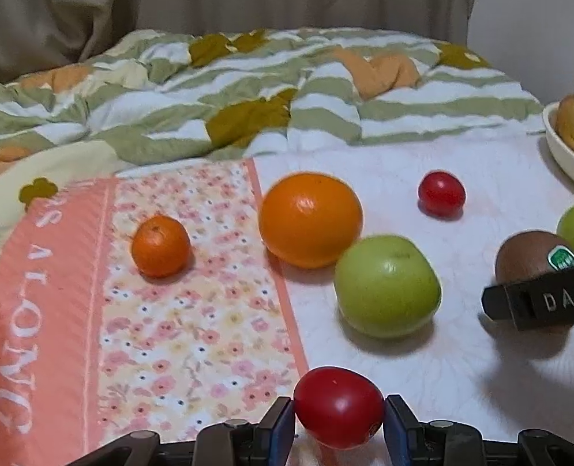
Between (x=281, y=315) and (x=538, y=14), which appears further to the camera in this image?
(x=538, y=14)

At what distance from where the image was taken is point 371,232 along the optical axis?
275 millimetres

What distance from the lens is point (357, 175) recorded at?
323 mm

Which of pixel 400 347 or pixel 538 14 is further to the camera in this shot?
pixel 538 14

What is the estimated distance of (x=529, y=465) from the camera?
7.2 cm

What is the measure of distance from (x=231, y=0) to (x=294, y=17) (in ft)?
0.716

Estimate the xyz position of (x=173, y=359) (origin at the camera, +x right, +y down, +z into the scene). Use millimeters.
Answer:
(-59, 62, 208)

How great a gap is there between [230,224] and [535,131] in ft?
2.485

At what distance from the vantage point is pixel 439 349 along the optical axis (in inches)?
8.19

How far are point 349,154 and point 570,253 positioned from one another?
0.641ft

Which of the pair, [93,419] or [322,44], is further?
[322,44]

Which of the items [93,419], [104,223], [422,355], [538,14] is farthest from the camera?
[538,14]

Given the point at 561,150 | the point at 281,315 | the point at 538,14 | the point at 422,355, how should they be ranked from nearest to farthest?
the point at 422,355, the point at 281,315, the point at 561,150, the point at 538,14

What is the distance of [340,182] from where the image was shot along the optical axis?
0.246m

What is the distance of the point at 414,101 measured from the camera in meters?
0.865

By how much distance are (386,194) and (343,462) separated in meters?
0.195

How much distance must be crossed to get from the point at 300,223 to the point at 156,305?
0.304 ft

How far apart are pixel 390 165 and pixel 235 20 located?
3.944 feet

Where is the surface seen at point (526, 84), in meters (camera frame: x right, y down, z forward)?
(0.691, -0.479, 1.101)

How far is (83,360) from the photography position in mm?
208

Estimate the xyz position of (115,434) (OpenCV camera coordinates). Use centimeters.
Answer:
(-8.5, 9.0, 17.7)

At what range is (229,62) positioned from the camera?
3.299 feet

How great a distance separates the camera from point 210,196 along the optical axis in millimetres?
306
